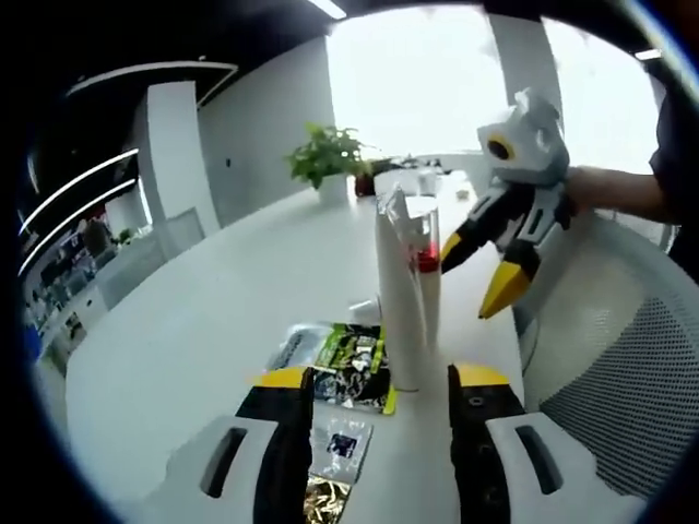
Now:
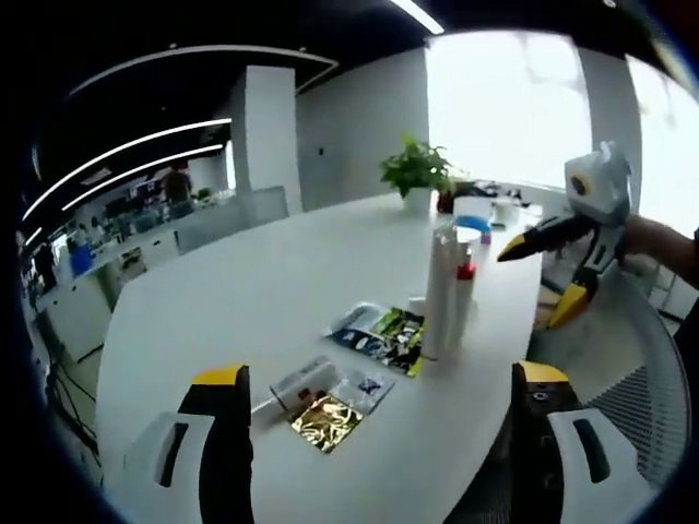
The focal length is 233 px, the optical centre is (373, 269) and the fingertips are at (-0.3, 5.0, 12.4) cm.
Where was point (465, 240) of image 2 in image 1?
[419, 214]
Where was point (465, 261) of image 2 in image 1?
[424, 243]
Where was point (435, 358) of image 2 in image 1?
[415, 389]
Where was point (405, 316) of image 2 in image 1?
[353, 331]
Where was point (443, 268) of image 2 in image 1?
[399, 256]
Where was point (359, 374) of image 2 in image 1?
[322, 431]
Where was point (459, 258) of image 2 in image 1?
[415, 239]
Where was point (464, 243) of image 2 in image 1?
[418, 219]
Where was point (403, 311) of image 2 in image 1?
[349, 325]
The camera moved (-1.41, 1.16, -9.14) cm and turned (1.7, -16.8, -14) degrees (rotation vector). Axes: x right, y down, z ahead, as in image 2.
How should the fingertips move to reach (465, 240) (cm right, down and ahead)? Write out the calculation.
Match in image 1: (419, 214)
Lens distortion: too large to triangulate
Estimated depth ≈ 23.1 cm
Right of the camera ≈ 9.7 cm
Down from the camera ≈ -3.0 cm
From the fingertips = (right, down, depth) - fingertips = (9.7, -3.0, 23.1) - (-0.3, 5.0, 12.4) = (10.0, -8.0, 10.7) cm
Between the fingers? no
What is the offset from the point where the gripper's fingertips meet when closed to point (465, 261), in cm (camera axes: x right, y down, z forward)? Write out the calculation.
Match in image 1: (424, 243)
Lens distortion: too large to triangulate
Estimated depth ≈ 24.1 cm
Right of the camera ≈ 10.1 cm
Down from the camera ≈ -0.9 cm
From the fingertips = (right, down, depth) - fingertips = (10.1, -0.9, 24.1) - (-0.3, 5.0, 12.4) = (10.4, -5.9, 11.7) cm
Between the fingers? no
